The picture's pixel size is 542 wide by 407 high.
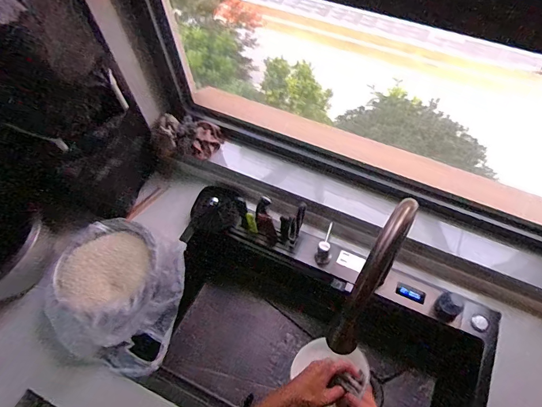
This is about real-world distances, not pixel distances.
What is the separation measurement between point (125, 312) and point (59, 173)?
33.1 cm

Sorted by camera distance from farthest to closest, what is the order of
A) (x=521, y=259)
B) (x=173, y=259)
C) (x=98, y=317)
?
(x=521, y=259), (x=173, y=259), (x=98, y=317)

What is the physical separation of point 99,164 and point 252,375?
0.659m

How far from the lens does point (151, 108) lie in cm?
95.3

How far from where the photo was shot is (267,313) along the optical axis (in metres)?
1.001

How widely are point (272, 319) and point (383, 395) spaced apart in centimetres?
33.7

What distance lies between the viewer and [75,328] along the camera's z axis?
0.732m

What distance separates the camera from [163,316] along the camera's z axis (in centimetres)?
80.9

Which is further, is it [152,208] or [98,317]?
[152,208]

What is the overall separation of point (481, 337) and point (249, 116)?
83.1 centimetres

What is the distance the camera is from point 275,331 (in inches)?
39.20

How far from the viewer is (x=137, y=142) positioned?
0.912 metres

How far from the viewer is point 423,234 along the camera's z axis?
1185 mm

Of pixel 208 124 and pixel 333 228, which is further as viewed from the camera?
pixel 208 124

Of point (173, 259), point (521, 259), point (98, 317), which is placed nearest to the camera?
point (98, 317)

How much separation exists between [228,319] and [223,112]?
57.9cm

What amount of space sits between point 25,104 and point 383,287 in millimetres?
792

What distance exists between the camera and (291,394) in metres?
0.582

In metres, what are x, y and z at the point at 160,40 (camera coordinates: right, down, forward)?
(-0.245, -0.366, 0.832)

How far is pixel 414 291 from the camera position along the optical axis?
2.581 feet

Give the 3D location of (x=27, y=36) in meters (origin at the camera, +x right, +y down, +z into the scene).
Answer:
(-0.361, -0.250, 0.567)

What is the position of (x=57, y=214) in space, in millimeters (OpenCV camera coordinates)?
(-491, 25, 875)

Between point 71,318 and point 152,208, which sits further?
point 152,208
